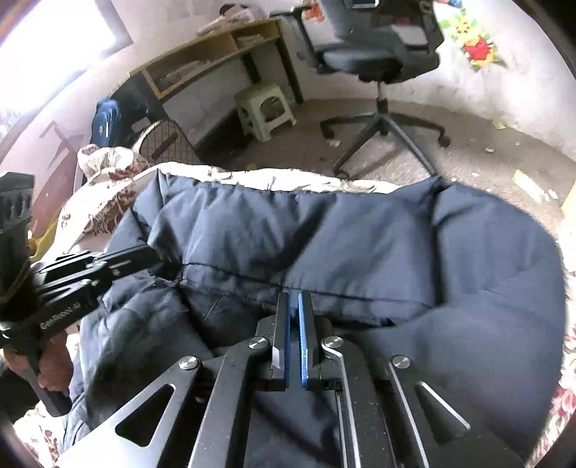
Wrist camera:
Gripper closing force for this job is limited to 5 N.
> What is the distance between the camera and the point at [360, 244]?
roughly 13.2 cm
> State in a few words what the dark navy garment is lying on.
a light patterned cloth
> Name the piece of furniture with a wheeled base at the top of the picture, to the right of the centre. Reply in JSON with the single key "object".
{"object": "office chair"}
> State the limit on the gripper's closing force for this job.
The gripper's closing force is limited to 5 N.
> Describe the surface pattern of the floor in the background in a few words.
speckled, in brownish grey tones
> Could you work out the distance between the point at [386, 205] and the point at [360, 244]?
roughly 3.4 cm
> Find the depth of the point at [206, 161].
roughly 122.8 cm
